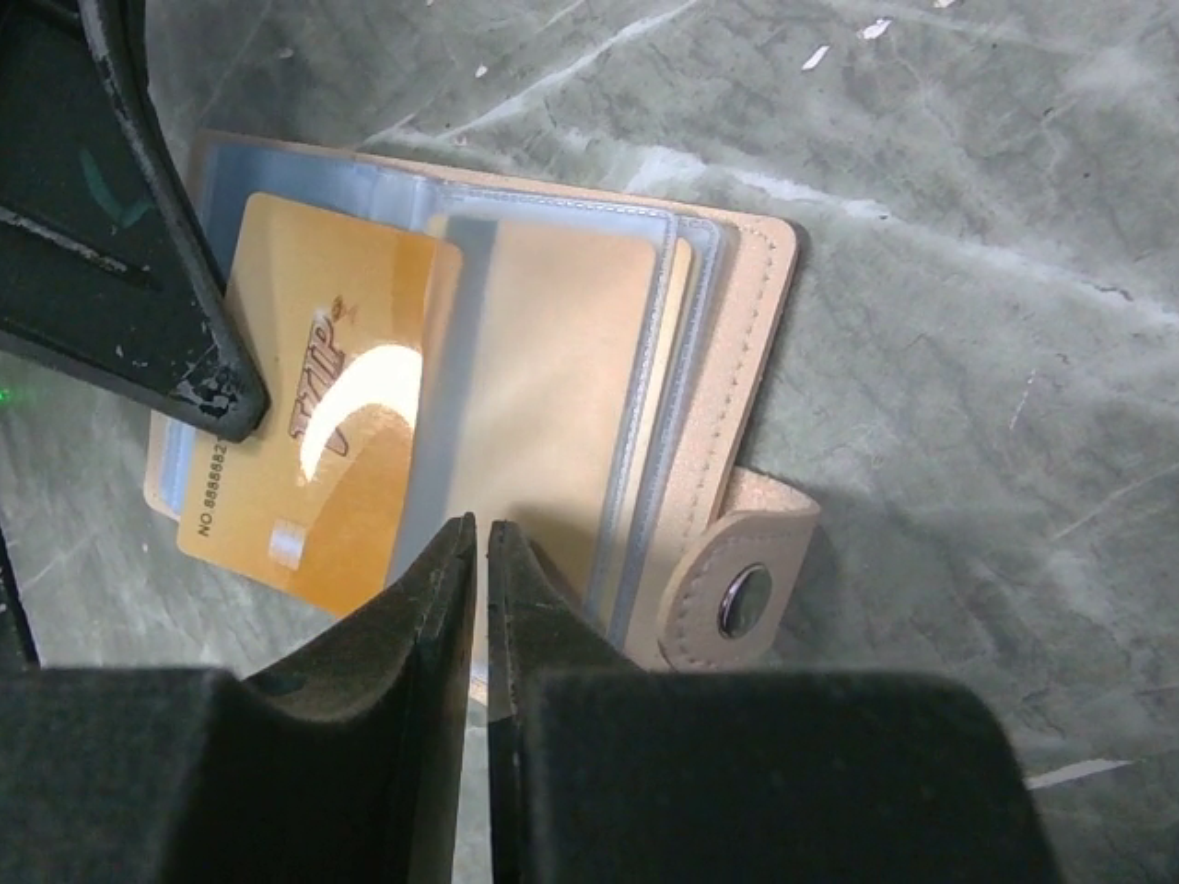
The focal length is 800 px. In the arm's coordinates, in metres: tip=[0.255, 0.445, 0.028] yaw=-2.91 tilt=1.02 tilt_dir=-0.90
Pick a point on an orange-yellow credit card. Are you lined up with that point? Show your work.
Orange-yellow credit card: pixel (293, 498)
Where the gripper would land, going straight down: (524, 531)
Offset right in the picture: about -0.053 m
Offset up in the picture: about 0.005 m
Picture right, in the arm's axes = (cos(yaw), sin(yaw)) = (cos(-2.91), sin(-2.91)) = (-0.973, -0.230)
Picture up, in the arm's axes = (-sin(yaw), cos(yaw)) = (0.230, -0.973)
Move = offset right * picture right + offset up * picture up = -0.053 * (-0.973, -0.230) + 0.005 * (0.230, -0.973) = (0.053, 0.007) m
New position = tip + move = (0.255, 0.445) + (0.053, 0.007) = (0.308, 0.452) m
Distance to move = sqrt(0.053^2 + 0.007^2) = 0.053 m
Lined up (within 0.02 m)? 0.053 >= 0.02, so no
